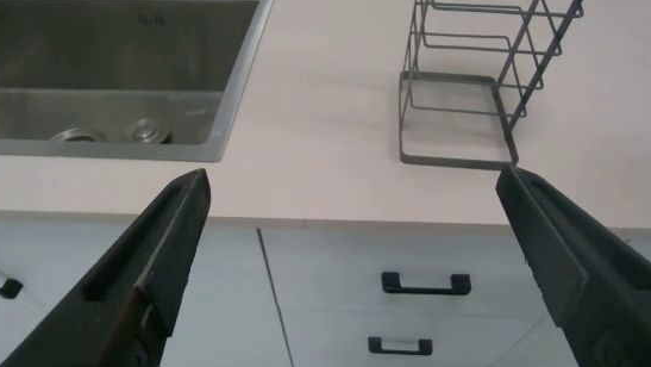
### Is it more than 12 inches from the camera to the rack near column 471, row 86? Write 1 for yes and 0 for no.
1

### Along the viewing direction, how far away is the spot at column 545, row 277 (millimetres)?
100 millimetres.

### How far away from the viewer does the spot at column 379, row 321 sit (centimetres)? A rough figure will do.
53 centimetres.

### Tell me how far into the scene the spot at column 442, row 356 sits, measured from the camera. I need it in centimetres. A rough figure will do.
66 centimetres.

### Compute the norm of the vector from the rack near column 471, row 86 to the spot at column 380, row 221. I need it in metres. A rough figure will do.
0.26 metres.

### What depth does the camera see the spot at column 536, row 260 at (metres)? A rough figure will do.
0.11 metres.

